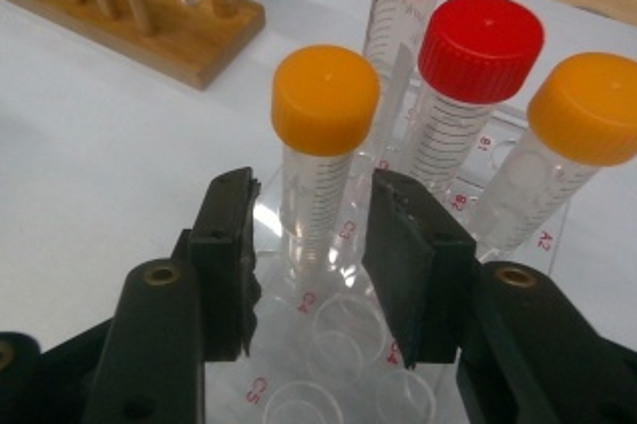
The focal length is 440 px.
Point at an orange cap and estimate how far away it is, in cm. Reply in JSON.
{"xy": [326, 79], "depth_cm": 8.3}
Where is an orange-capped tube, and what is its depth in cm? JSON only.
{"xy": [601, 105], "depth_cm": 7.8}
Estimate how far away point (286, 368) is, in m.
0.165
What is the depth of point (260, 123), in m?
0.235
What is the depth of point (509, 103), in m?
0.238
